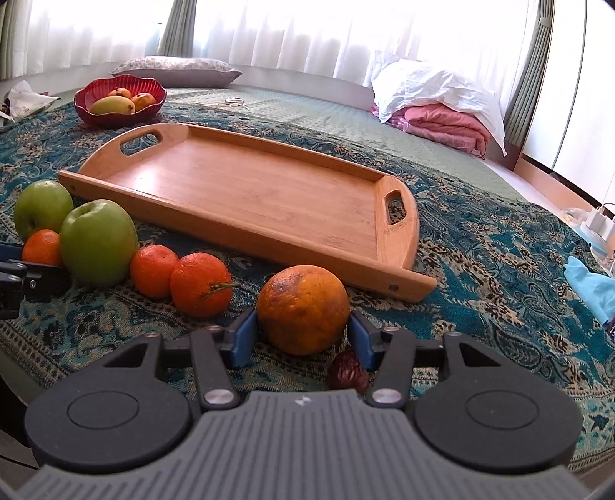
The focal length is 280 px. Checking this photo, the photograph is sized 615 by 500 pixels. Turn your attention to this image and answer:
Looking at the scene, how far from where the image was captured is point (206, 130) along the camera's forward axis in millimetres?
422

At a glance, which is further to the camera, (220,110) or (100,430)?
(220,110)

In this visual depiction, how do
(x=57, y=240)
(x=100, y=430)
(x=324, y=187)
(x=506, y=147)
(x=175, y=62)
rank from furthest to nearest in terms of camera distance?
1. (x=506, y=147)
2. (x=175, y=62)
3. (x=324, y=187)
4. (x=57, y=240)
5. (x=100, y=430)

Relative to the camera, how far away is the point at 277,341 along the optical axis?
129 mm

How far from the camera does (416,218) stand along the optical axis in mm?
259

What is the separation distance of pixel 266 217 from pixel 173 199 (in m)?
0.093

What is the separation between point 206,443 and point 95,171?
319 mm

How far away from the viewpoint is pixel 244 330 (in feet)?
0.361

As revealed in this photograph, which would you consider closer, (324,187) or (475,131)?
(324,187)

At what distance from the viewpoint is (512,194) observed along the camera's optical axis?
73.0 cm

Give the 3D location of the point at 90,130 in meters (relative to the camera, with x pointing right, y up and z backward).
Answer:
(-0.426, 0.230, -0.423)

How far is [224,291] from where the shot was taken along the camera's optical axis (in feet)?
0.523

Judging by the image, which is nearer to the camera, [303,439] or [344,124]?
[303,439]

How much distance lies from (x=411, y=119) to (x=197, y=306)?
1.317m

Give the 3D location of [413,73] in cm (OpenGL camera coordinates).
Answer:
(54.8, 85.5, -117.2)

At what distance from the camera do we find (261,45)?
1440 mm

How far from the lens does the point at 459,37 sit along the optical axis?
1185mm

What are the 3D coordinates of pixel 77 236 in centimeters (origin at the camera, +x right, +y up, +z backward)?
(-13.3, 0.5, -13.1)

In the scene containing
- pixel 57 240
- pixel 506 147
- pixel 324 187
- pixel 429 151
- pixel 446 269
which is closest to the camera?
pixel 57 240

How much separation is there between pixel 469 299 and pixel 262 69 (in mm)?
1777

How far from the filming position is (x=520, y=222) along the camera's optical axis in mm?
498

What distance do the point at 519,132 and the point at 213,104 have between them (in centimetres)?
166.3

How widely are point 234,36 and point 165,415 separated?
196.9cm
